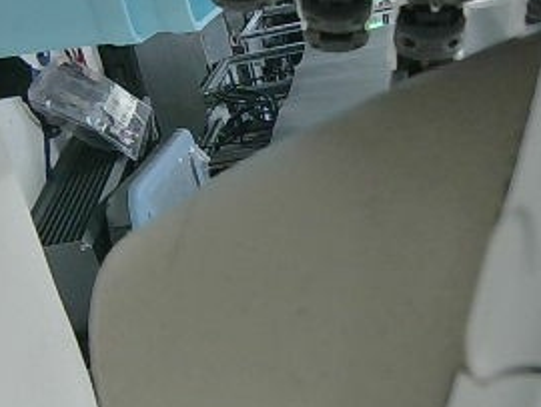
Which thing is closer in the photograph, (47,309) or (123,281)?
(123,281)

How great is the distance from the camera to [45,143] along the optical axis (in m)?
0.774

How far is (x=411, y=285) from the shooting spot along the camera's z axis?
11.0cm

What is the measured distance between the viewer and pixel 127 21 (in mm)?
486

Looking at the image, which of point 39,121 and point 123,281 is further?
point 39,121

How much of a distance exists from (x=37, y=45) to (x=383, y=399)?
1.407 feet

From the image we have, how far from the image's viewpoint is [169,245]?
12.8 centimetres

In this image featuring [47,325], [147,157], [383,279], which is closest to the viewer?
[383,279]

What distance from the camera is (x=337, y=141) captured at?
0.121m

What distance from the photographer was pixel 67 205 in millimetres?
711

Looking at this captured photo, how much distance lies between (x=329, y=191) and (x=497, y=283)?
3.5cm

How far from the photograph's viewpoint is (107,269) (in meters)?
0.135

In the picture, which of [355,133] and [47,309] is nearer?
[355,133]

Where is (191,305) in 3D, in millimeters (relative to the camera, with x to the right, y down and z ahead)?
(-10, 13, 123)

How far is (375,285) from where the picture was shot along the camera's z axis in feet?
0.367

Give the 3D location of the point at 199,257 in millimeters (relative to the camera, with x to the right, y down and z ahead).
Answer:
(-9, 7, 125)

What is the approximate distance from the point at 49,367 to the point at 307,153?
434 millimetres

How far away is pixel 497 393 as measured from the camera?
3.38 inches

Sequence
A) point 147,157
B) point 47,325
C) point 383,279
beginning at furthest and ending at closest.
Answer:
point 147,157, point 47,325, point 383,279

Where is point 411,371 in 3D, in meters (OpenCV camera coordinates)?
(0.017, 0.020, 0.110)

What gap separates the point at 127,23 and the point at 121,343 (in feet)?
1.244

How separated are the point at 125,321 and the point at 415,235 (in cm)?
4.3

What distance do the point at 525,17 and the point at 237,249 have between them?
0.075 metres
